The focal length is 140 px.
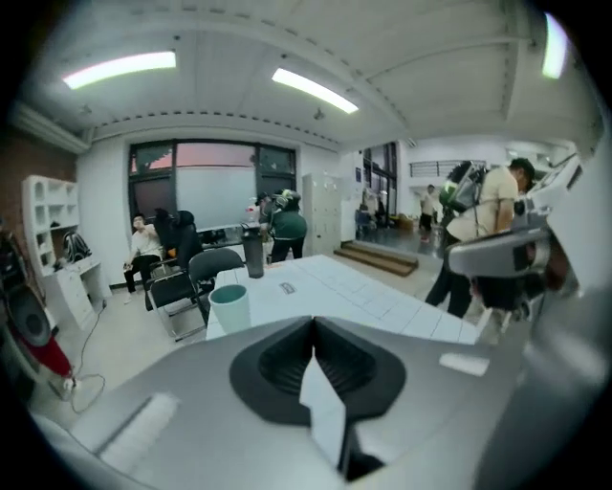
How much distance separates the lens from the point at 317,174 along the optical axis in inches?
111.33

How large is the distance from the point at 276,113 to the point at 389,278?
3.554 metres

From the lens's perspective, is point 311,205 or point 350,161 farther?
point 350,161

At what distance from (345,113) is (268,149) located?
1.776m

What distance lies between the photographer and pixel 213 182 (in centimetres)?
235.7

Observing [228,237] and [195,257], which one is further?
[228,237]

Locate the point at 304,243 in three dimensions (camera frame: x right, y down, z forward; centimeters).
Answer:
(-10.4, -1.4, 331.6)

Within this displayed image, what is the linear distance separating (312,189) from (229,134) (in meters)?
1.946

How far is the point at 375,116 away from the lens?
2.008 m

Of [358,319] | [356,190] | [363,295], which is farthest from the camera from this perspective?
[356,190]

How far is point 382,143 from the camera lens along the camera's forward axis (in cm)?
264.3

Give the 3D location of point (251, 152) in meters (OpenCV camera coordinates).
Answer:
(-1.232, -1.946, 2.631)

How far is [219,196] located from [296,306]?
292.0cm

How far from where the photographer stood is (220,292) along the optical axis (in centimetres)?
27.7

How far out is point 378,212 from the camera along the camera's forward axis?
16.066ft

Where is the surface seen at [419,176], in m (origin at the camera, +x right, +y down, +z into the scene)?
(5.208, -3.202, 5.450)

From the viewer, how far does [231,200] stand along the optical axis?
8.673ft

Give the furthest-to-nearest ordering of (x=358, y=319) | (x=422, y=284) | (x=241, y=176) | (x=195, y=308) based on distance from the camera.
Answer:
(x=241, y=176), (x=422, y=284), (x=195, y=308), (x=358, y=319)

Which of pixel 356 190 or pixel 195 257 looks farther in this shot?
pixel 356 190

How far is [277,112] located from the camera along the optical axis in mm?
2022

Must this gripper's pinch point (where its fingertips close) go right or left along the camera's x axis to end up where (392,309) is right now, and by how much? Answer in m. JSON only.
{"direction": "right", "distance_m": 0.237}

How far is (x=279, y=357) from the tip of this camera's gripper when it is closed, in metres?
0.049

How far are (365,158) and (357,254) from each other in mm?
3626

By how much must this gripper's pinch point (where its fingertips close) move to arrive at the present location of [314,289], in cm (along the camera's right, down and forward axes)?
(1.0, 10.9, 39.0)

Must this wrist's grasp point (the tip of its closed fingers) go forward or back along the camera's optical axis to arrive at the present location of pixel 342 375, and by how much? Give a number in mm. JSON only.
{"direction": "back", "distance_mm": 38}

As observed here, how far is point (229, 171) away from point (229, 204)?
662 mm

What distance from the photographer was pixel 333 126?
101.63 inches
